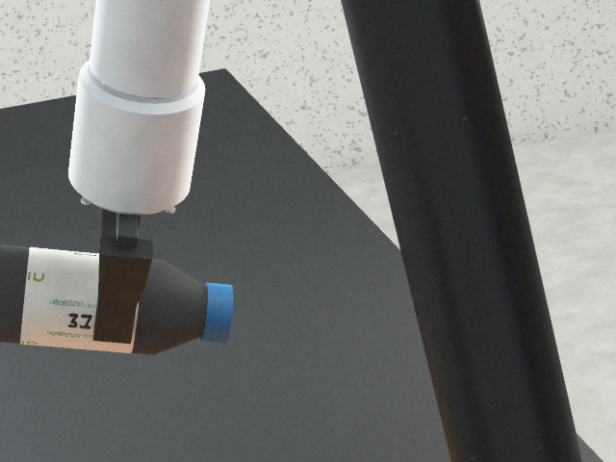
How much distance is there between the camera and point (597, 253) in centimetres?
323.3

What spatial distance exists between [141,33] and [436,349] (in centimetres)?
21.2

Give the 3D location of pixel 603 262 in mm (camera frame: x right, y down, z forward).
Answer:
(593, 63, 3182)

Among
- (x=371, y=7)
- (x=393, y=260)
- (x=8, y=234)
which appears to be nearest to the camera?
(x=371, y=7)

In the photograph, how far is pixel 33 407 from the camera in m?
1.156

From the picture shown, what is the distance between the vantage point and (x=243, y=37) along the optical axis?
3.918 meters

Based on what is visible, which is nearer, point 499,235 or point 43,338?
point 499,235

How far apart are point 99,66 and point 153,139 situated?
0.134 ft

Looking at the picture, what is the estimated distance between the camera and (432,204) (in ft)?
1.854

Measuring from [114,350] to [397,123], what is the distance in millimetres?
293

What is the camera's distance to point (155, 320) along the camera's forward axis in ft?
2.600

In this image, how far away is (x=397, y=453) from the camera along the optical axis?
1009 mm

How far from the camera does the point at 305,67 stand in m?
3.953

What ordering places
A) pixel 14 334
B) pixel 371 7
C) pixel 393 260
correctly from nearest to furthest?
pixel 371 7
pixel 14 334
pixel 393 260

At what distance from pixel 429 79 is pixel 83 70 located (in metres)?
0.235

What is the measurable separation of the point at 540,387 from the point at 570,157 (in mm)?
3369

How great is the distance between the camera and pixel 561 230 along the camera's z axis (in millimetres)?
3395

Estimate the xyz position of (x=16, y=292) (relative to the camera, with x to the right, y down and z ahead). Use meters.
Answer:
(-0.143, 0.030, 0.781)

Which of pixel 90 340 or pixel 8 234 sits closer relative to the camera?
pixel 90 340

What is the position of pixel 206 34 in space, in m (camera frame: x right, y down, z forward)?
(-0.250, -0.485, 3.910)

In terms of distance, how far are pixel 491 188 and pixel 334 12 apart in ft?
11.124

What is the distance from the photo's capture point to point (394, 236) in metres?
3.504
